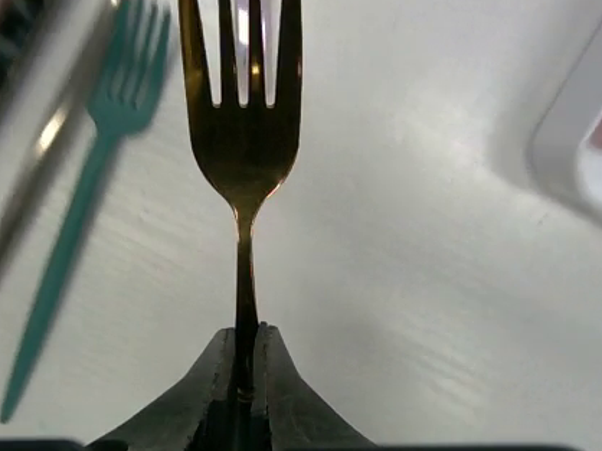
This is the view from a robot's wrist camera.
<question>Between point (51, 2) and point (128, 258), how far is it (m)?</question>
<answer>0.093 m.</answer>
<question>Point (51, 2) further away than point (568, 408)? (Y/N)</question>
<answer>N.</answer>
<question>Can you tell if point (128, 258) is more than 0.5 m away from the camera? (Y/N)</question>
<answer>N.</answer>
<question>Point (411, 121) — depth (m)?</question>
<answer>0.210 m.</answer>
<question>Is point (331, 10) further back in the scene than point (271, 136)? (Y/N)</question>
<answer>Y.</answer>
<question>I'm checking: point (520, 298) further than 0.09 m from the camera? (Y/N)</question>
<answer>Y.</answer>
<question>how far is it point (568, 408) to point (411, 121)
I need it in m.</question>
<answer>0.133 m.</answer>
